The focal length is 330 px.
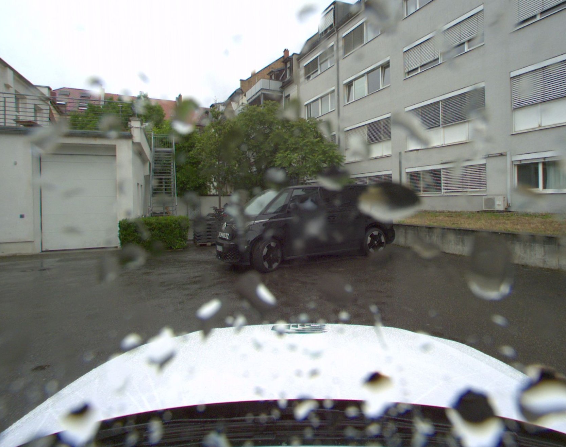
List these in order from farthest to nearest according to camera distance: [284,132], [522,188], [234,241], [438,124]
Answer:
[284,132] → [438,124] → [522,188] → [234,241]

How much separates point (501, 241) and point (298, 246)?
4477 millimetres

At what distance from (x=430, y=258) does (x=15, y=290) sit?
1244cm

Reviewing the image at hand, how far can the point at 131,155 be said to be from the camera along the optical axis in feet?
38.8

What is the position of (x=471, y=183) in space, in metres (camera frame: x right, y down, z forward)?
(7.93, -1.65, 13.49)

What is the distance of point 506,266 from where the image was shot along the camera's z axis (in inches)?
269

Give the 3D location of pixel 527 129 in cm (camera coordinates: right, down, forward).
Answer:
(884, -335, 1141)

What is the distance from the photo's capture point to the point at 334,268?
764 cm

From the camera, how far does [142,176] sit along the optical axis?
54.2ft

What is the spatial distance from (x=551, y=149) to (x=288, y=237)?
32.4 feet

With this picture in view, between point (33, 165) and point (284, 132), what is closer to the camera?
point (33, 165)

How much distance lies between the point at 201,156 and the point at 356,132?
9558 millimetres

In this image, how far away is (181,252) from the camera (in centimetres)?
1080

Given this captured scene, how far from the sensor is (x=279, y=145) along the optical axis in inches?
763

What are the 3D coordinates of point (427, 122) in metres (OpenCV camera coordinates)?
(6.92, -4.74, 15.18)

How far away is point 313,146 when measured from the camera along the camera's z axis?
59.2ft

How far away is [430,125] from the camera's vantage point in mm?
15037

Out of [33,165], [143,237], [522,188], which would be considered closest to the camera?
[143,237]

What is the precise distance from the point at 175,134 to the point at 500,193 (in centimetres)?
1927

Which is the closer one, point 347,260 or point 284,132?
point 347,260

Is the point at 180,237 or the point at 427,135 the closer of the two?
the point at 180,237

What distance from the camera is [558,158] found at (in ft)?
34.6

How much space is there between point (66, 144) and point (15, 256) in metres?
3.86
